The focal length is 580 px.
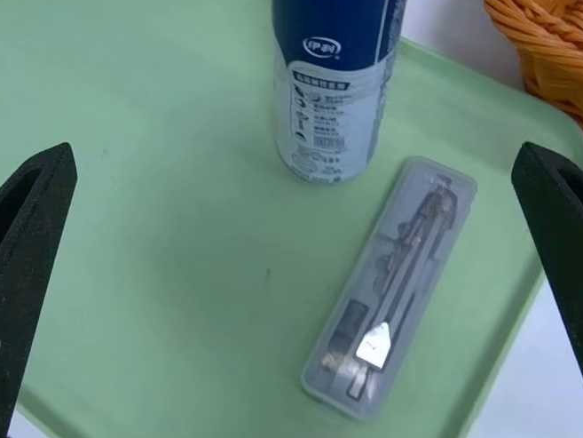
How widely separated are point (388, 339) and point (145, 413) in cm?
11.4

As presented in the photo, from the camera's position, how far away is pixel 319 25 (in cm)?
18.7

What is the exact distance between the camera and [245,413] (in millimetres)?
260

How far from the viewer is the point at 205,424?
258 mm

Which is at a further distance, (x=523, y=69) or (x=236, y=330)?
(x=523, y=69)

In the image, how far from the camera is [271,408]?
261 mm

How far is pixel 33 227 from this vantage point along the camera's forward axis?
0.093 m

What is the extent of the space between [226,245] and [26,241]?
20.1 centimetres

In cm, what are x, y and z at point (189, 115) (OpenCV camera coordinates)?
(-5.8, -5.8, 31.8)

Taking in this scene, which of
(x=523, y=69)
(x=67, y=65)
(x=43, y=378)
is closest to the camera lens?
(x=43, y=378)

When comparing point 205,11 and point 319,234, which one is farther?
point 205,11

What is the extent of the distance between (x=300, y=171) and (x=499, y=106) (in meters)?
0.114

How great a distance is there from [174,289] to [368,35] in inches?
6.11

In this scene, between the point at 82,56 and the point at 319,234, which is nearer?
the point at 319,234

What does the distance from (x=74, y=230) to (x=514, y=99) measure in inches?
9.46

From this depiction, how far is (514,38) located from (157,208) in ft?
0.603

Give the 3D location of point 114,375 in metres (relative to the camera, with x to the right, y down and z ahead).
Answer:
(-0.083, 0.073, 0.266)

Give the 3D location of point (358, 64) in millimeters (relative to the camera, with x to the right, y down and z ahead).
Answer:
(23, -55, 204)

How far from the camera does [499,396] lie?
0.264 meters

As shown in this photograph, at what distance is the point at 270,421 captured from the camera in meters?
0.258

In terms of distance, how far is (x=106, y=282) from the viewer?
283mm

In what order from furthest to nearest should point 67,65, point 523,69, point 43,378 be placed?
point 67,65, point 523,69, point 43,378

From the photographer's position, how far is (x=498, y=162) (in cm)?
30.4
